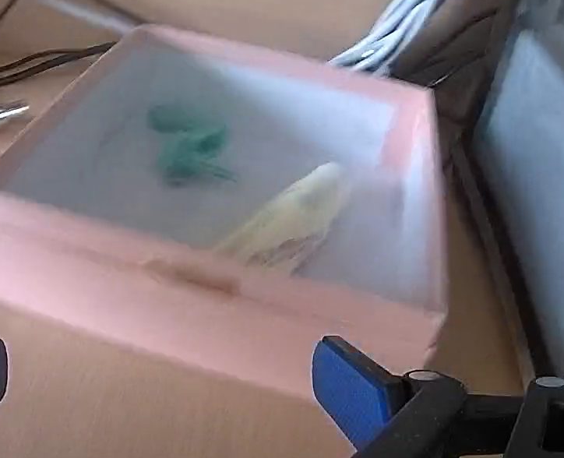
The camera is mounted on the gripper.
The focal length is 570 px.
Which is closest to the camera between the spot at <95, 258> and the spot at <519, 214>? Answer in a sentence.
The spot at <95, 258> sits closer.
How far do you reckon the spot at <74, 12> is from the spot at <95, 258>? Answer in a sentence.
I get 26.0 centimeters.
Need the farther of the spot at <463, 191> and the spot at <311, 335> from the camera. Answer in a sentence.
The spot at <463, 191> is the farther one.
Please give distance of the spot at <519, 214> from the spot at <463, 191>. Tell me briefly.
Somewhere around 7.3 centimeters.
